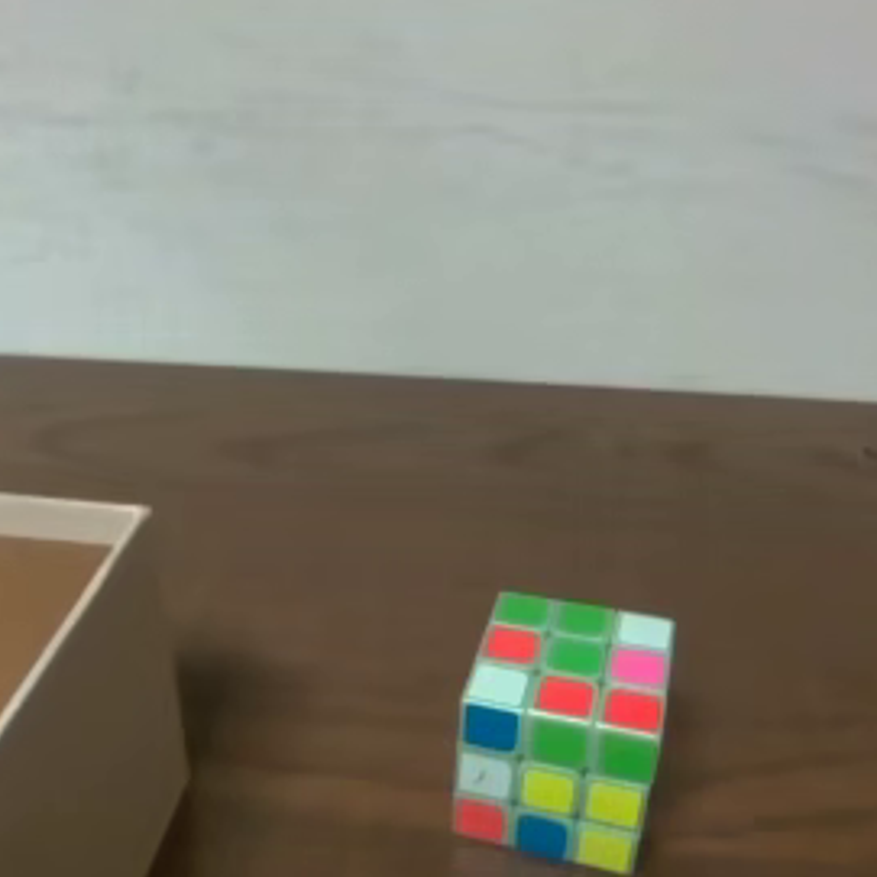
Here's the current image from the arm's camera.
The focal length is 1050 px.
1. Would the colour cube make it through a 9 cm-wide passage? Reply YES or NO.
YES
